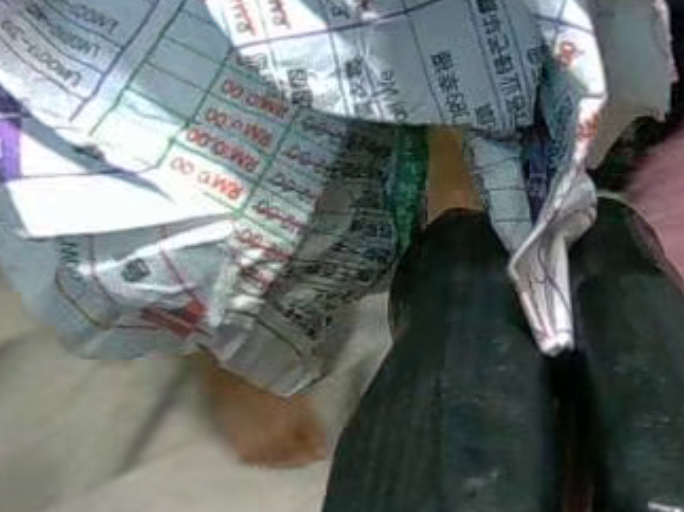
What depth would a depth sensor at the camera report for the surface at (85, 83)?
10.9 cm
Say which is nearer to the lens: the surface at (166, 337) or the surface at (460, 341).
the surface at (460, 341)
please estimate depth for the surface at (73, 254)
10.9 cm
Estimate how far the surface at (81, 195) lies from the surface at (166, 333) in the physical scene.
2.0 cm
